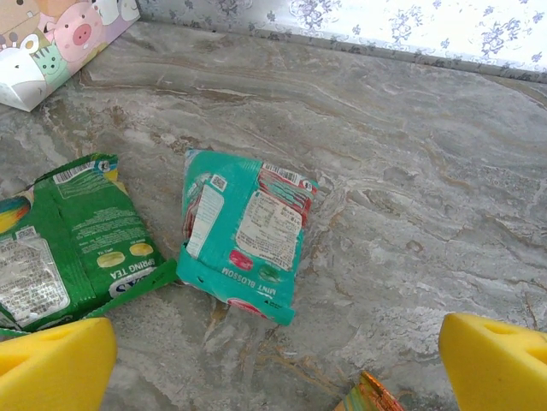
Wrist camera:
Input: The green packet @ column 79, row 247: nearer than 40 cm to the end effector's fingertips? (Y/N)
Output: Y
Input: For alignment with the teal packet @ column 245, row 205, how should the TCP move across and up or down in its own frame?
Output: left 2.3 cm and down 3.9 cm
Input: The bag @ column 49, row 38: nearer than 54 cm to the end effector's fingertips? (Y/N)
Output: Y
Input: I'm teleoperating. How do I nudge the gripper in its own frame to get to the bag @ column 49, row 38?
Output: left 23.6 cm, up 8.3 cm and forward 32.1 cm
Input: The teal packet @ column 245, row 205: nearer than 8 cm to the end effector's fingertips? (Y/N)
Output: N
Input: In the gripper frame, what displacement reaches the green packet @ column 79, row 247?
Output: left 14.2 cm, down 5.8 cm and forward 13.5 cm
